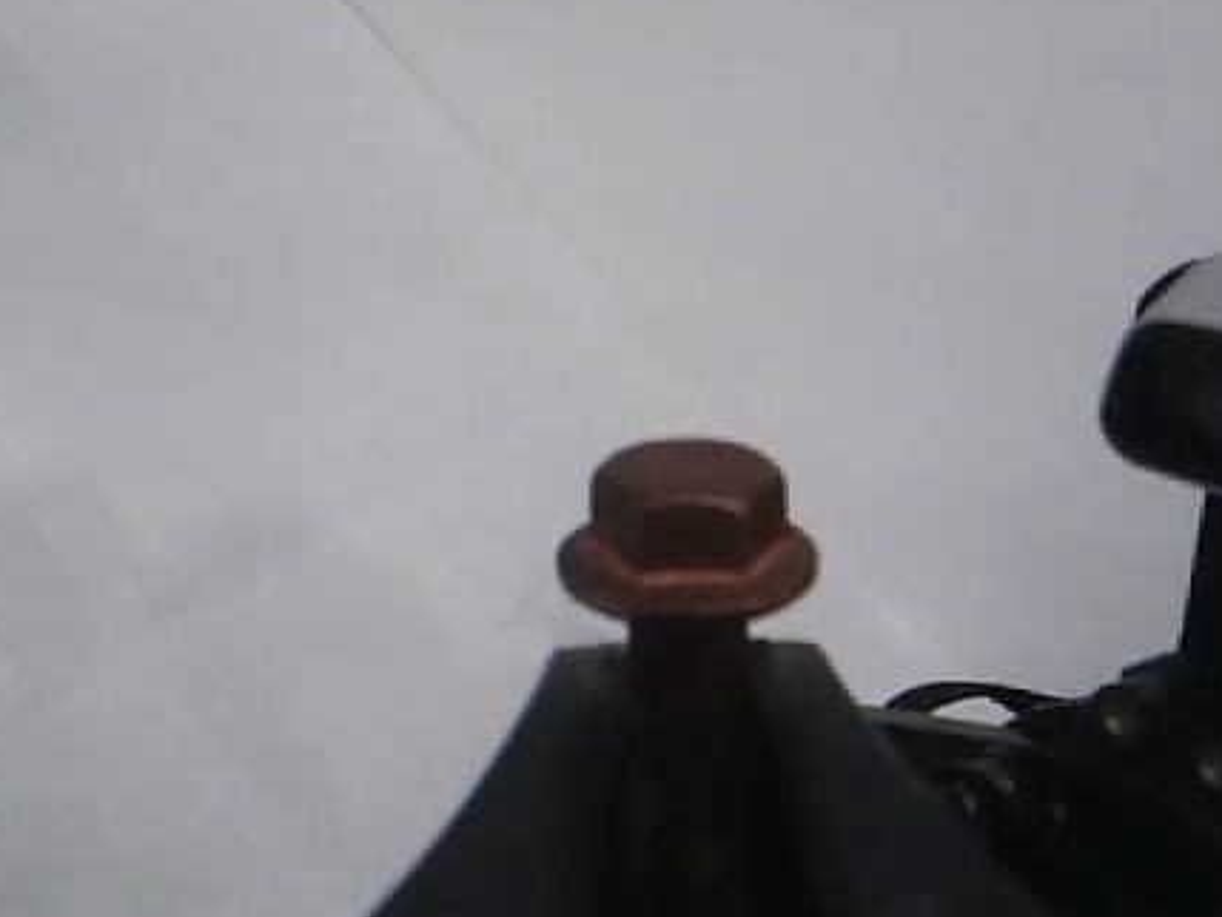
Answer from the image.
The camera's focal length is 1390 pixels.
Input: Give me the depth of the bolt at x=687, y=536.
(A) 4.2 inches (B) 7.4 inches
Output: A
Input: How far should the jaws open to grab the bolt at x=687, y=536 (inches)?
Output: 0.7 inches
